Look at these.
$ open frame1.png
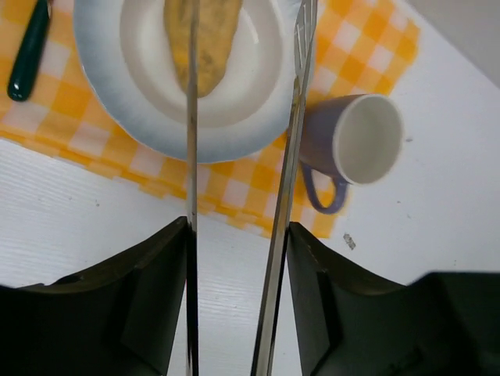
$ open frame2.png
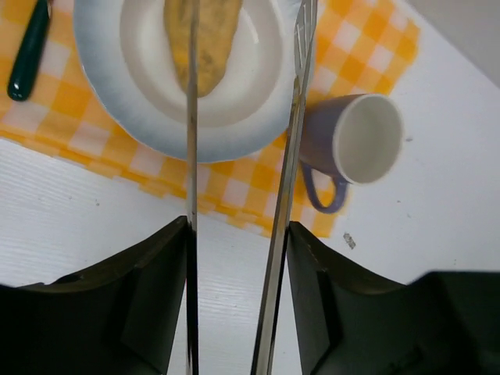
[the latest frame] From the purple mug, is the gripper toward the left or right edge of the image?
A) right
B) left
B)
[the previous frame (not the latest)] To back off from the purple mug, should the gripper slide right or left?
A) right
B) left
B)
